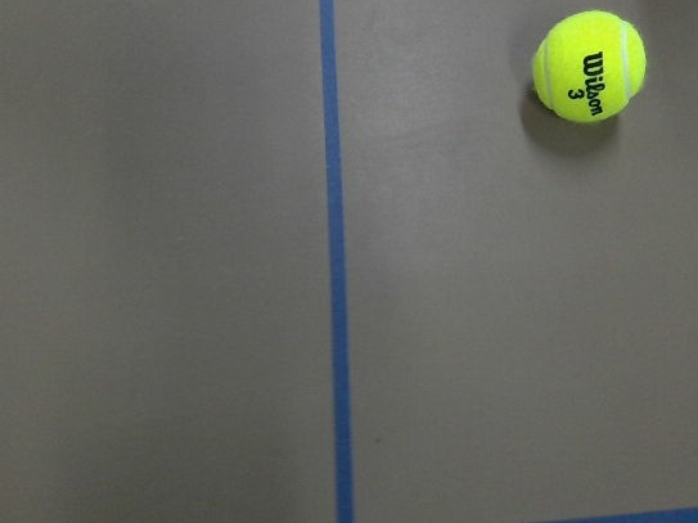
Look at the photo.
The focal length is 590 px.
Operator: How far away from the viewer does the spot at pixel (149, 361) sit?
[1] 0.346 meters [2] 0.173 meters
Robot: [1]
Operator: Find the depth of the spot at pixel (160, 14).
[1] 0.400 meters [2] 0.590 meters
Robot: [1]
Operator: Where along the depth axis is the spot at pixel (624, 129), counting from the camera?
[1] 0.056 meters [2] 0.107 meters [3] 0.389 meters [4] 0.204 meters
Robot: [3]
Operator: Straight-line distance, the spot at pixel (10, 157) to the spot at pixel (690, 388)?
[1] 0.219 meters [2] 0.310 meters [3] 0.439 meters [4] 0.621 meters
Robot: [3]
Operator: Out of the spot at pixel (674, 519) and the spot at pixel (343, 81), which is closer in?
[1] the spot at pixel (343, 81) [2] the spot at pixel (674, 519)
Robot: [2]
Operator: So how far away from us is the spot at pixel (10, 157) in this picture?
[1] 0.194 meters [2] 0.720 meters [3] 0.374 meters [4] 0.101 meters
Robot: [3]
